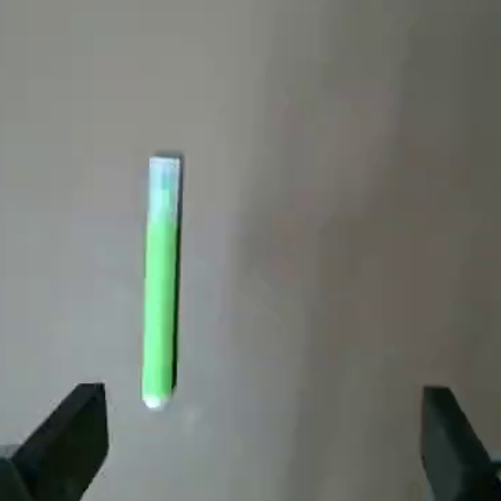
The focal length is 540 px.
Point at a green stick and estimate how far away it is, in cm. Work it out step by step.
Pixel: (162, 281)
Endpoints: (157, 410), (166, 155)
Span in the image = sqrt((166 - 157)^2 + (410 - 155)^2) = 255 px
Real span ≈ 13.6 cm
Depth = focal length * real span / span in the image = 540 * 13.6 / 255 = 28.8 cm
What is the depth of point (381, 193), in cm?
27.5
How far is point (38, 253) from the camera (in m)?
0.283
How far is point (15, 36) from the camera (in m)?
0.272
